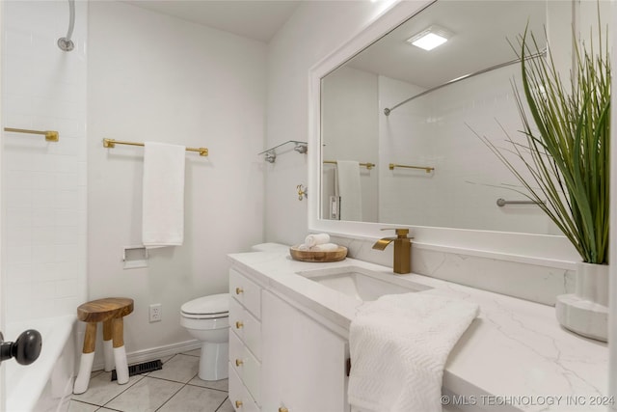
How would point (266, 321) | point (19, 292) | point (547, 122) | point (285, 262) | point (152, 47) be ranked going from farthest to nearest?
1. point (152, 47)
2. point (19, 292)
3. point (285, 262)
4. point (266, 321)
5. point (547, 122)

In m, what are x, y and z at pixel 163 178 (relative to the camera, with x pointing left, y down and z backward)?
(1.02, -0.20, -2.02)

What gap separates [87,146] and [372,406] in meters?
2.19

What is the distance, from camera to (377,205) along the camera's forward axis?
1.41 meters

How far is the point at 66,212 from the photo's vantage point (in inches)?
70.6

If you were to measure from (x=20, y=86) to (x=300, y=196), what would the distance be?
1772 mm

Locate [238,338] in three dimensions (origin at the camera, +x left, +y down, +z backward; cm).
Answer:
(34, 64, -139)

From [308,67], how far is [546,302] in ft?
5.69

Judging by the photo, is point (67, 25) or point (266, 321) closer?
point (266, 321)

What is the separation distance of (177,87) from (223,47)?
511 millimetres

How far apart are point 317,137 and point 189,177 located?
1.06 metres

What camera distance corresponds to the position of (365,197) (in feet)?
4.92

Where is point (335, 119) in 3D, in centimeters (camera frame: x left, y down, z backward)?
(-16, -51, -170)

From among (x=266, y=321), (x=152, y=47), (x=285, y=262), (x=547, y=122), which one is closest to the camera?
(x=547, y=122)

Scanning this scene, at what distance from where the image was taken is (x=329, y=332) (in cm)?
75

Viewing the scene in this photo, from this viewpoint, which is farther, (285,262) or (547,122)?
(285,262)

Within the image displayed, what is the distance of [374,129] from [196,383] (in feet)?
6.01

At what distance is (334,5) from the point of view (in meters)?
1.62

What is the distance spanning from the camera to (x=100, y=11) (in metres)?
1.91

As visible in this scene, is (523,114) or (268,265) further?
(268,265)

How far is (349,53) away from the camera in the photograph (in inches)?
60.1

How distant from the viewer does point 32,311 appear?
171 centimetres

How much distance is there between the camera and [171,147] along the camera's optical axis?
204 centimetres
